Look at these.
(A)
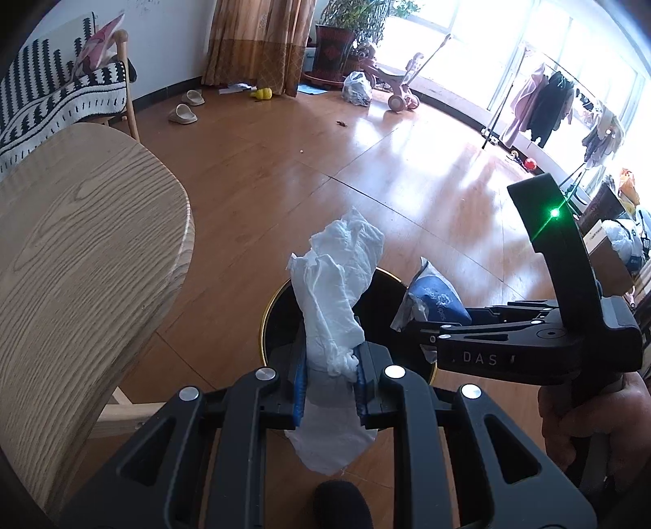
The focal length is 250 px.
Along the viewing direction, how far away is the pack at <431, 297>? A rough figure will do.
approx. 20 centimeters
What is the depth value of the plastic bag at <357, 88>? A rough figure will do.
approx. 162 centimeters
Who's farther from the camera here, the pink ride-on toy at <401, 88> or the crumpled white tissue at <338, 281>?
the pink ride-on toy
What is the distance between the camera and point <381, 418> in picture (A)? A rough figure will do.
approx. 6 centimeters
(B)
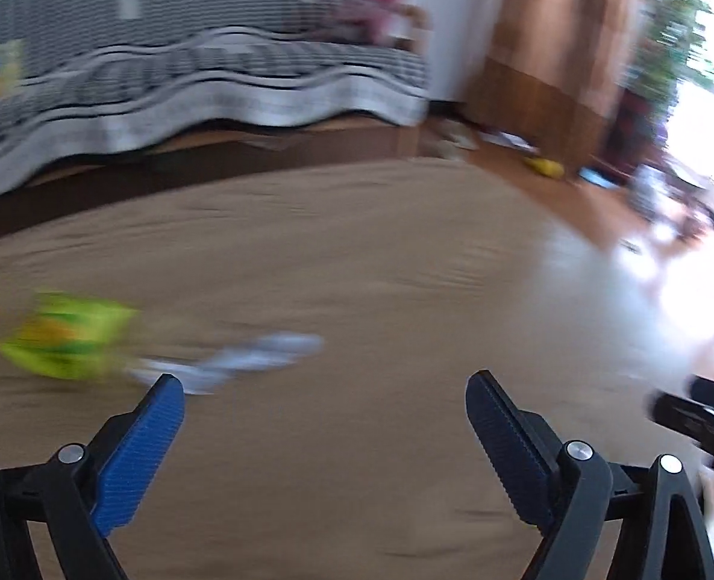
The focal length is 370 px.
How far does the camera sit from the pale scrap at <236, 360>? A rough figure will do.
approx. 23 centimeters
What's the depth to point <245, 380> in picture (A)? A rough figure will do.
approx. 7 centimeters
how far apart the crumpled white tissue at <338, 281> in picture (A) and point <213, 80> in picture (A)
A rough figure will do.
approx. 221 centimeters
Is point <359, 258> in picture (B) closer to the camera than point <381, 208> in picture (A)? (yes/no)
yes
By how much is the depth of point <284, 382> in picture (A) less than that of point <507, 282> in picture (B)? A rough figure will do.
25 centimeters
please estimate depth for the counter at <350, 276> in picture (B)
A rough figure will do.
approx. 30 centimeters
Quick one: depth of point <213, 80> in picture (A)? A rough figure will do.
approx. 146 centimeters
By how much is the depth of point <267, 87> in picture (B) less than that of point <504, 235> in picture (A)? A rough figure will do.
24 centimeters
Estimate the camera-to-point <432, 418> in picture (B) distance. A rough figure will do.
approx. 22 centimeters
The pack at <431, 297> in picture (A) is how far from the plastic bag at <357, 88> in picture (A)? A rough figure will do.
approx. 200 centimeters
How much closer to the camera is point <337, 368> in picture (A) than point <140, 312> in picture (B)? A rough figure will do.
16 centimeters
